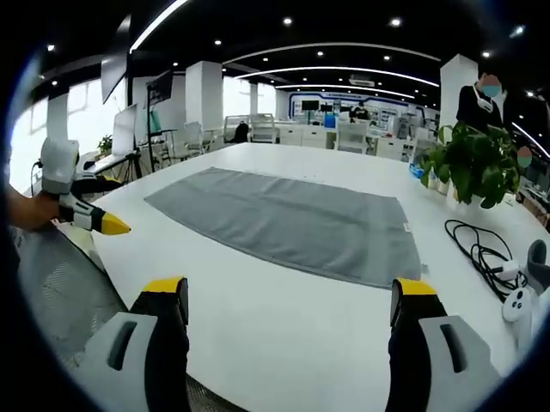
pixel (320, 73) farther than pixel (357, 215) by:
4.92 meters.
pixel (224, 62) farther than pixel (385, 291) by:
3.54 meters.
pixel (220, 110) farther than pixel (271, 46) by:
1.13 meters.
